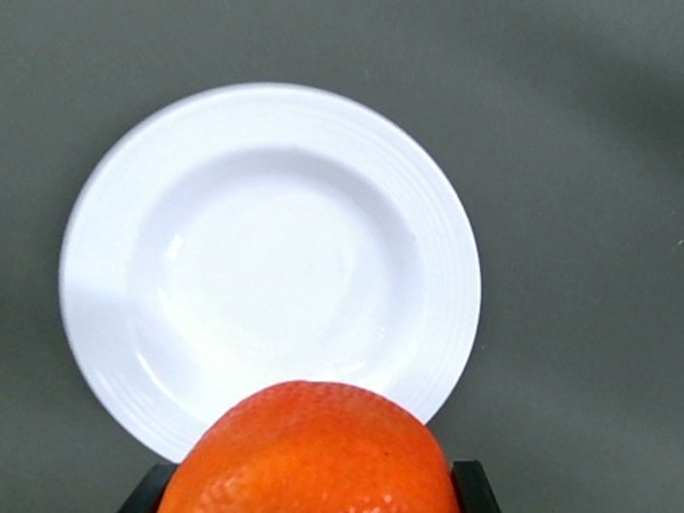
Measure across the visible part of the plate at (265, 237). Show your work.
True size ≈ 21.8 cm
Edges: (60, 296), (470, 231)
Apparent size = √((470 − 60)² + (296 − 231)²) = 415 px
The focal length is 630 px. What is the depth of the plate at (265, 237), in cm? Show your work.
Distance from the camera = focal length × true size / apparent size = 630 × 21.8 / 415 = 33.1 cm
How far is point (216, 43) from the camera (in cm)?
33.2
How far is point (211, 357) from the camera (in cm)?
36.1
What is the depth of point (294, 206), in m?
0.346
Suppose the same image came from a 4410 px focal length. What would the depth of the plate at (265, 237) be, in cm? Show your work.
Distance from the camera = focal length × true size / apparent size = 4410 × 21.8 / 415 = 231.7 cm
